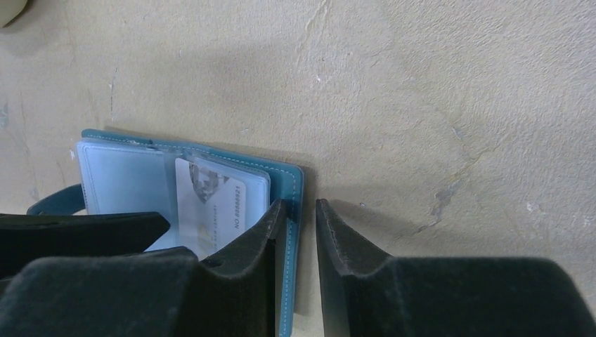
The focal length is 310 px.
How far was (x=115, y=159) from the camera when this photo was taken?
18.2cm

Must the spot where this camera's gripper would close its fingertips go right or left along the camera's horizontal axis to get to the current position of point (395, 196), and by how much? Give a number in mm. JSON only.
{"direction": "right", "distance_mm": 43}

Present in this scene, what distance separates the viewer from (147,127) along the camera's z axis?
0.622ft

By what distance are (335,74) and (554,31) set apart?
3.04 inches

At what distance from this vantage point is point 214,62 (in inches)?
6.16

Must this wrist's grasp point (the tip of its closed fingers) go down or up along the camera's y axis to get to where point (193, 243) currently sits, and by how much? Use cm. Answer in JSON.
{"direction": "down", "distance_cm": 2.8}

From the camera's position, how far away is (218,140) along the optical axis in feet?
0.558

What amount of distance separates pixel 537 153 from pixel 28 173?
0.365 m

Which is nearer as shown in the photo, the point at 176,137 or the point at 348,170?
the point at 348,170

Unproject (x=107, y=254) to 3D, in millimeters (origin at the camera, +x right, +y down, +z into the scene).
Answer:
(-109, 45, 168)

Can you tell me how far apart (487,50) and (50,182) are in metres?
0.321

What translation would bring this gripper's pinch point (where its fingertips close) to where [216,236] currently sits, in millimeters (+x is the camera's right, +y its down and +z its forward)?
(-49, 21, 25)

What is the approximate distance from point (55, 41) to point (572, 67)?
279 millimetres

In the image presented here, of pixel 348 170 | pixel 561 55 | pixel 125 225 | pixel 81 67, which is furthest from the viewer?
pixel 81 67

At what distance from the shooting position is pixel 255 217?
0.161 metres

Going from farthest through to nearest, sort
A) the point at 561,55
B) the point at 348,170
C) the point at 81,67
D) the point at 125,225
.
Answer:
the point at 81,67 → the point at 125,225 → the point at 348,170 → the point at 561,55

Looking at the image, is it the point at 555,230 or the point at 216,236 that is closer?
the point at 555,230

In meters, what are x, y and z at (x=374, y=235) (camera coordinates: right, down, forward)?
(0.035, 0.030, 0.149)

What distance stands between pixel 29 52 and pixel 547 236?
326 millimetres

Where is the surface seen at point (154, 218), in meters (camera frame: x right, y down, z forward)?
(-0.089, 0.027, 0.180)

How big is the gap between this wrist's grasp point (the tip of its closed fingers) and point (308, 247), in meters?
0.031

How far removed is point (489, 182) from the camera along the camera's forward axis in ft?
0.399

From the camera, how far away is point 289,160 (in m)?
0.156

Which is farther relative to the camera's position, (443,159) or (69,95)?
(69,95)

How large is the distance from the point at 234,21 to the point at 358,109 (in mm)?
73

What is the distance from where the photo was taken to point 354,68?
129 millimetres

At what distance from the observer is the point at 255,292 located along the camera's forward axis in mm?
62
